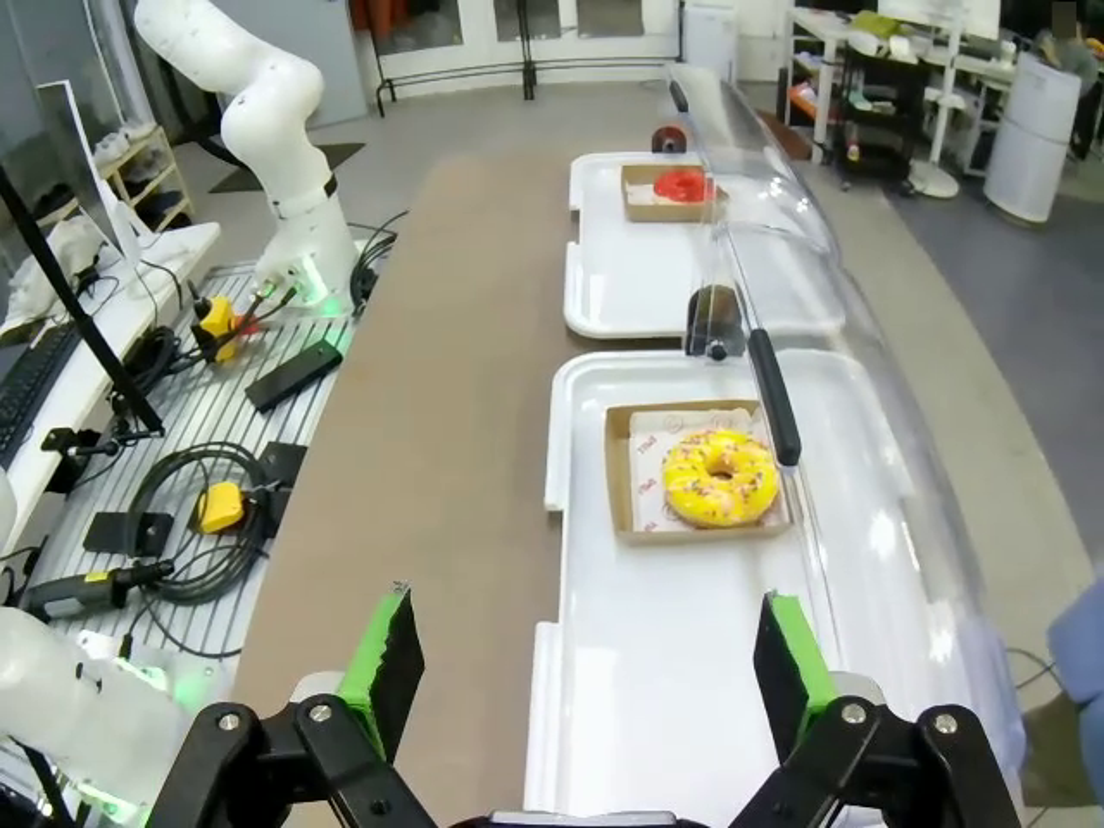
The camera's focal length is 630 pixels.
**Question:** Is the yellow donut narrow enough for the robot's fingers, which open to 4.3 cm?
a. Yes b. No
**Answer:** b

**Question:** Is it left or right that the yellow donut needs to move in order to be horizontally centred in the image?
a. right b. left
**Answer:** b

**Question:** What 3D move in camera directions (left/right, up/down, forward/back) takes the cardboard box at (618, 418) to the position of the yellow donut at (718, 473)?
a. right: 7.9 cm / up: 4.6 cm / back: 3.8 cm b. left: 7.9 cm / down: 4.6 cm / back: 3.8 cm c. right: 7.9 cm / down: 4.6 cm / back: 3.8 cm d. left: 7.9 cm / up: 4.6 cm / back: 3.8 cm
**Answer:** c

